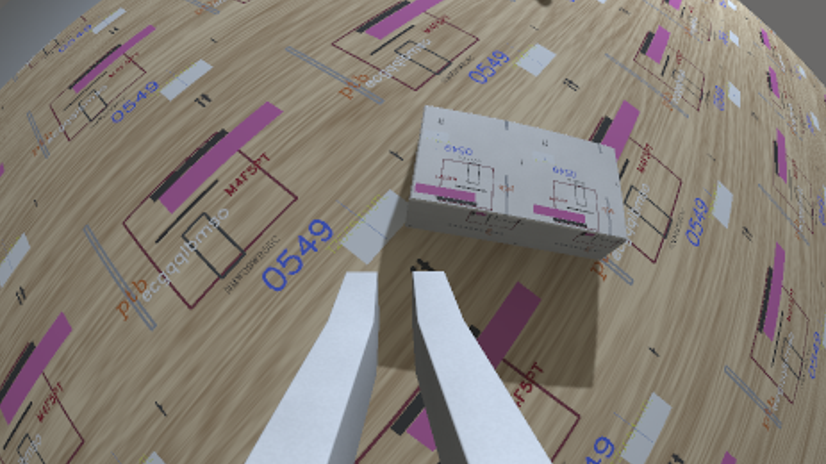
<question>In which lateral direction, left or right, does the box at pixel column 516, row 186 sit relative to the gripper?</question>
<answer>right</answer>
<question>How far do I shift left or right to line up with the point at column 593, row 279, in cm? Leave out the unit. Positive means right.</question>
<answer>10.7</answer>
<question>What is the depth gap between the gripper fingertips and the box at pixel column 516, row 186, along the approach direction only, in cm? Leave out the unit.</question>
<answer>6.4</answer>
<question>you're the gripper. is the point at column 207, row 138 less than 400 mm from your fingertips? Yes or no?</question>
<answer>Yes.</answer>
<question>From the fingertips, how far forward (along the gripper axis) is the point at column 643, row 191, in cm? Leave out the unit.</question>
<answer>10.3</answer>
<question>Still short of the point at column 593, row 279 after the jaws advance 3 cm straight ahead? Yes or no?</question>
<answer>Yes.</answer>
